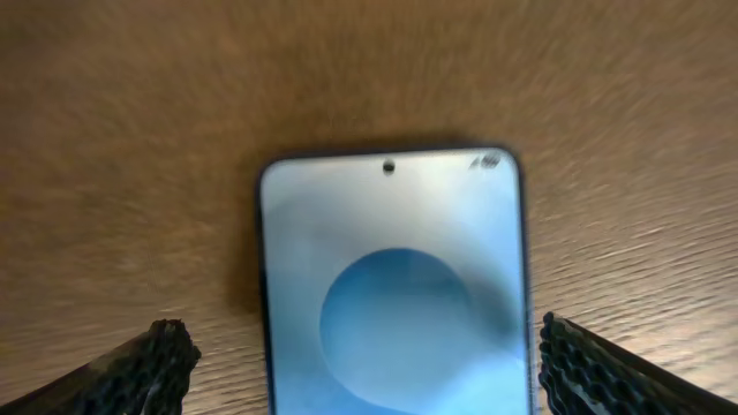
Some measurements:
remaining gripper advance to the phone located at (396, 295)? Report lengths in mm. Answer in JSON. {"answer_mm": 11}
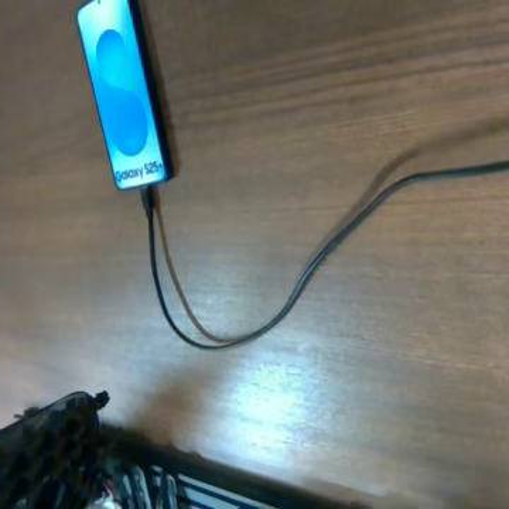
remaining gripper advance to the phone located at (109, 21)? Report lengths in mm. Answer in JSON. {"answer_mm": 353}
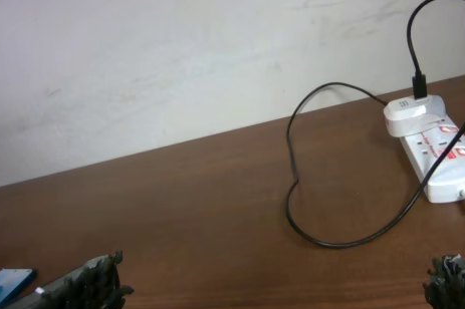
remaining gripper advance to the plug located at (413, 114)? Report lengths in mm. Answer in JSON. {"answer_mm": 300}
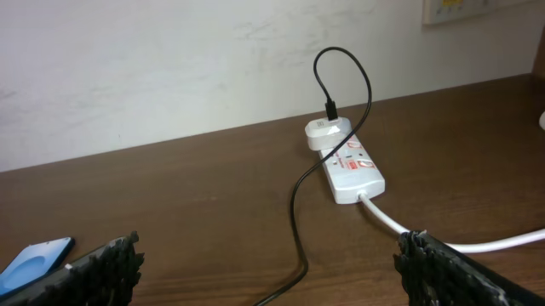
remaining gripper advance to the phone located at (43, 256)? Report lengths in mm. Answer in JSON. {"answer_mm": 198}
